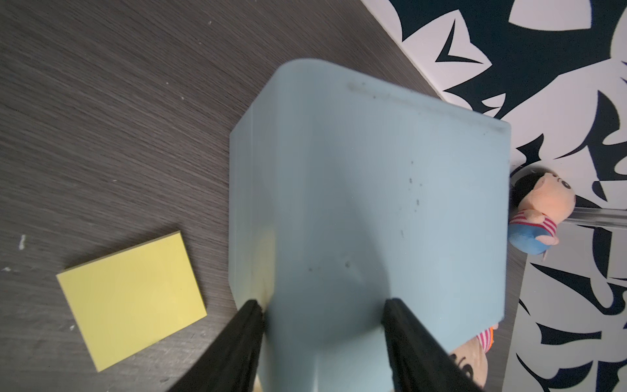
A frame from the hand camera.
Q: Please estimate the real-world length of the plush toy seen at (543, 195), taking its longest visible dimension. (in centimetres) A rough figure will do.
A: 17 centimetres
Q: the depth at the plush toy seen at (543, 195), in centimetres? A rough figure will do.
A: 47 centimetres
